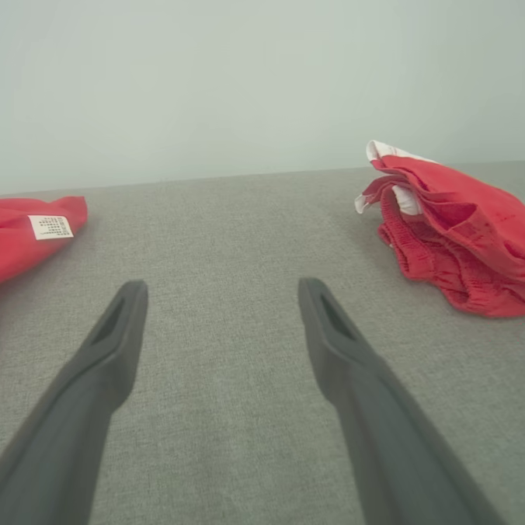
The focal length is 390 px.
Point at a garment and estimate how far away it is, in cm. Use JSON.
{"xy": [511, 267], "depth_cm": 23.9}
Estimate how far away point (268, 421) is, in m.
0.206
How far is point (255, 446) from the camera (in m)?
0.196
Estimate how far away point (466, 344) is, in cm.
24.7
